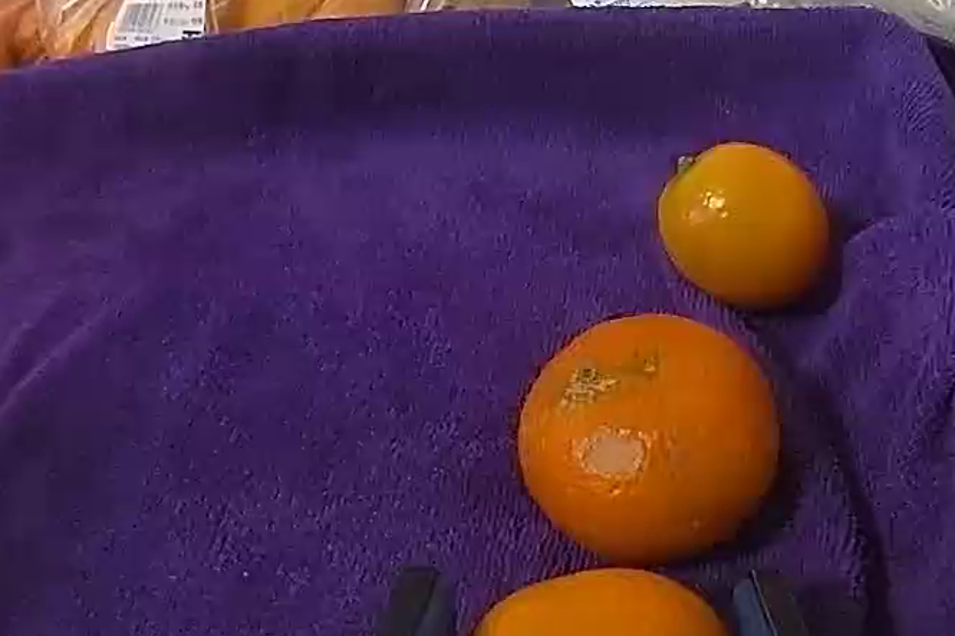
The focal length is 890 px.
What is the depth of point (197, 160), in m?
0.240
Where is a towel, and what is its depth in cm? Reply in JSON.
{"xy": [236, 335], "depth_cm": 19.1}
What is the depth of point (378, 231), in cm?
21.0
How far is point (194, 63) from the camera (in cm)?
23.3
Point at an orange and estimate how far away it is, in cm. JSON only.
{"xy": [651, 419], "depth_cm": 12.9}
